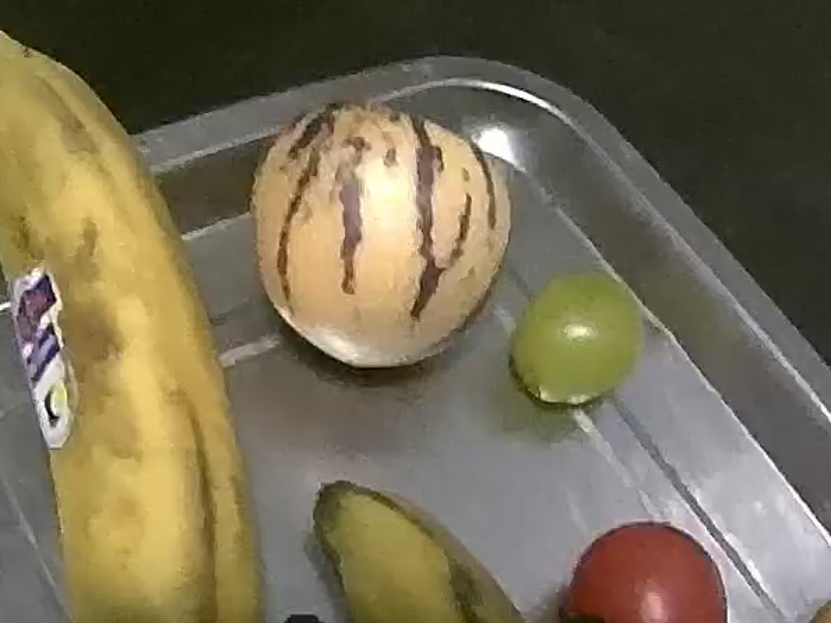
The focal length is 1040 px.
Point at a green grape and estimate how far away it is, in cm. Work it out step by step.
Location: (577, 338)
Edges: (525, 392), (628, 290)
Apparent span = √((628 - 525)² + (392 - 290)²) = 145 px
Real span ≈ 3.1 cm
Depth = focal length × real span / apparent span = 1040 × 3.1 / 145 = 22.2 cm
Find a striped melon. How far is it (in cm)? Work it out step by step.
Location: (381, 233)
Edges: (255, 176), (489, 293)
Apparent span = √((489 - 255)² + (293 - 176)²) = 262 px
Real span ≈ 4.9 cm
Depth = focal length × real span / apparent span = 1040 × 4.9 / 262 = 19.5 cm
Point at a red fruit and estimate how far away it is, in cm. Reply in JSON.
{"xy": [647, 599], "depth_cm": 17.5}
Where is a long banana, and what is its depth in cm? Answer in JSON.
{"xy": [116, 373], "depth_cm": 16.8}
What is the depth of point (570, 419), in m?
0.224
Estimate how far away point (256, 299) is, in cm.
22.2
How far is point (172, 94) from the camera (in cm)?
25.4
